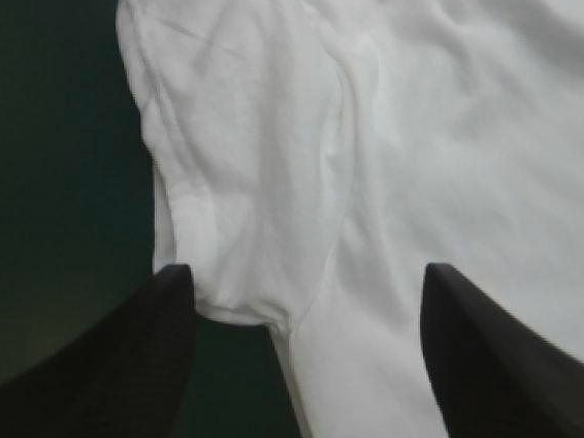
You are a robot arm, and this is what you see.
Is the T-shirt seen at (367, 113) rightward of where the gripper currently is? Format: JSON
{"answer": true}
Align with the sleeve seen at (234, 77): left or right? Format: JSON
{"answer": "left"}
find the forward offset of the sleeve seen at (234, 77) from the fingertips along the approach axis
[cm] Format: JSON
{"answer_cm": 11.7}
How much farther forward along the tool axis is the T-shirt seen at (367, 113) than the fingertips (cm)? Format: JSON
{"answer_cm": 13.3}
